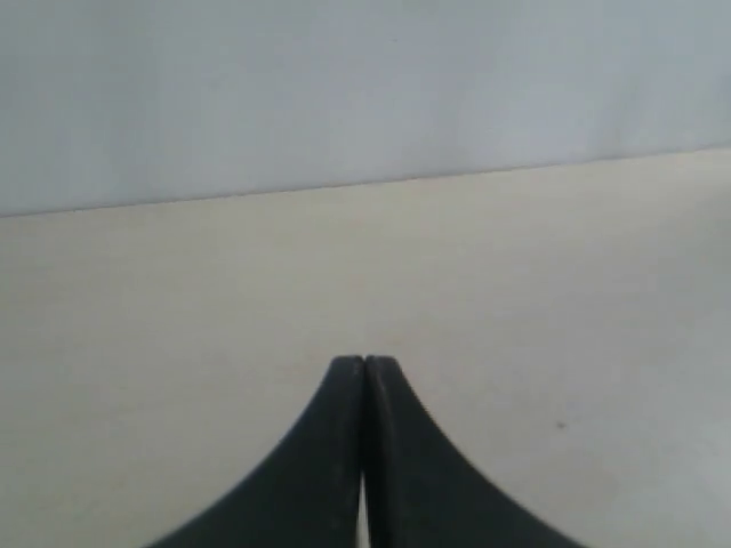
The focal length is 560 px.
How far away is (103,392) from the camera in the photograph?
1.306 feet

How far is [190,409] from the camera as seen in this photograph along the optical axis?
1.282ft

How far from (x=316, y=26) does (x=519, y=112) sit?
30.2 centimetres

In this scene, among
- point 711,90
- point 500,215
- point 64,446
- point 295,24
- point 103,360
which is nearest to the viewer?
point 64,446

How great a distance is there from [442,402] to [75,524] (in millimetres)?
243

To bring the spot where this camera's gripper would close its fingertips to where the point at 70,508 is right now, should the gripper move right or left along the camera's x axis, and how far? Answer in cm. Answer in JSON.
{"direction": "left", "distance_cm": 17.1}

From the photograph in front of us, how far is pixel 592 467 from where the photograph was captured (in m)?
0.376

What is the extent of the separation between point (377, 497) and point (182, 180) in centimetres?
56.9

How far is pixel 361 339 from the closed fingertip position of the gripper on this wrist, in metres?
0.344

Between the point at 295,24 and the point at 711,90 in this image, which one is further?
the point at 711,90

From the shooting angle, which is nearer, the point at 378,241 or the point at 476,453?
the point at 476,453

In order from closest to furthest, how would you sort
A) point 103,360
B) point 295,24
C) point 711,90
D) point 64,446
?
1. point 64,446
2. point 103,360
3. point 295,24
4. point 711,90

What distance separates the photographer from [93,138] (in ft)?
1.809

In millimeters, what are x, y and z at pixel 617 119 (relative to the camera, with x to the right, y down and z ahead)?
(359, -183, 802)

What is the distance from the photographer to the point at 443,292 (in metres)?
0.520

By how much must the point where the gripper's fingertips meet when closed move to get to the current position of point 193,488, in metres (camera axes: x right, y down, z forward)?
(-0.104, 0.113, 0.224)

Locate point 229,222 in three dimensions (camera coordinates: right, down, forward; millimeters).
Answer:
(-142, -28, 594)

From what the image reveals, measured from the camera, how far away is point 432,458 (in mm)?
78

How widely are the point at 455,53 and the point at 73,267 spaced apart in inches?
18.20

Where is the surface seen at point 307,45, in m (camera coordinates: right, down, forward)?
(-0.057, -0.209, 0.578)

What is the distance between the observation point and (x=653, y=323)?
50.6 centimetres

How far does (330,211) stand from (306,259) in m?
0.097

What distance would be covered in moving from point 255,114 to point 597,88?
46.3 centimetres

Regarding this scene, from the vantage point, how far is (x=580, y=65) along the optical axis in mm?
727

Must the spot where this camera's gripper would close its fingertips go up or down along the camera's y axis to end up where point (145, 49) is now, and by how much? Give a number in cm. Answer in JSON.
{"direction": "up", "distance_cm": 21.6}

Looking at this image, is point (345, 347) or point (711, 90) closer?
point (345, 347)

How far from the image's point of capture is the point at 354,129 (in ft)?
2.153
